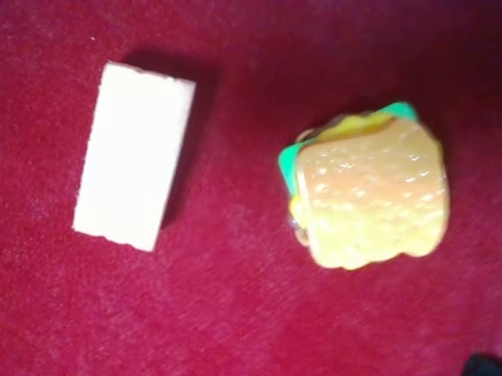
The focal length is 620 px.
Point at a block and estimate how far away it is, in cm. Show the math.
Location: (144, 106)
Opposite edges: (110, 239), (151, 72)
Apparent size = √((151 - 110)² + (239 - 72)²) = 172 px
Actual size ≈ 6.6 cm
Distance = focal length × actual size / apparent size = 620 × 6.6 / 172 = 23.8 cm
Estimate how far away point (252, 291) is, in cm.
27.8
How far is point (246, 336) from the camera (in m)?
0.284
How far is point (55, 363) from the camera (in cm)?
29.5
